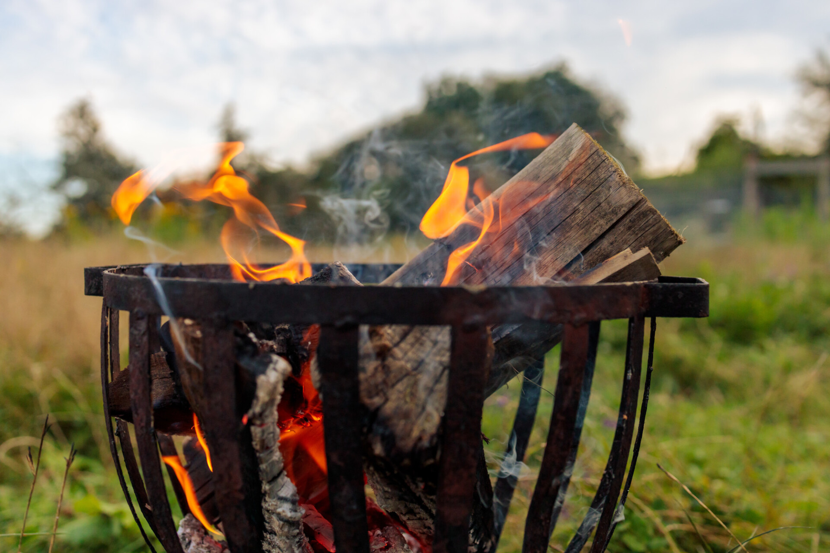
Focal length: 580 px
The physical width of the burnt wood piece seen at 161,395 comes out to 6 centimetres.
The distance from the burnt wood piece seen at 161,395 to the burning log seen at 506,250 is 26 centimetres.
